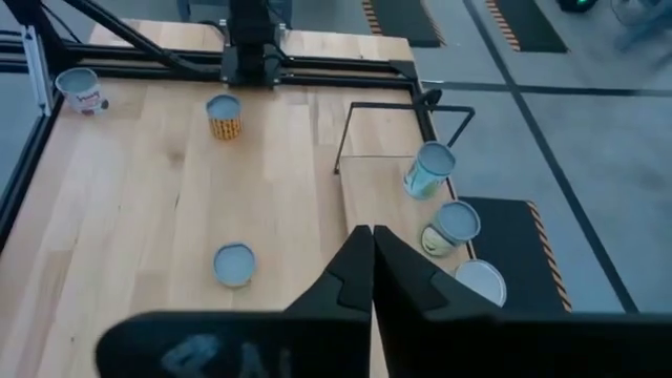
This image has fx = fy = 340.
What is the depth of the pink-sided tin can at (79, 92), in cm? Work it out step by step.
Real span ≈ 6.0 cm
Endpoints: (66, 99), (98, 83)
Span in the image = √((98 - 66)² + (99 - 83)²) = 36 px
Distance = focal length × real span / span in the image = 340 × 6.0 / 36 = 56.7 cm
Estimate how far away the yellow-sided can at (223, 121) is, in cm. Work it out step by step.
Real span ≈ 8.2 cm
Endpoints: (223, 95), (223, 139)
Span in the image = 139 - 95 = 44 px
Distance = focal length × real span / span in the image = 340 × 8.2 / 44 = 63.4 cm
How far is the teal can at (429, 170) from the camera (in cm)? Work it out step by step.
Real span ≈ 10.3 cm
Endpoints: (414, 198), (444, 145)
Span in the image = √((444 - 414)² + (198 - 145)²) = 61 px
Distance = focal length × real span / span in the image = 340 × 10.3 / 61 = 57.4 cm
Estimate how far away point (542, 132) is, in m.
2.09
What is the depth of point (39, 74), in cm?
60.3
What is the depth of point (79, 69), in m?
0.62
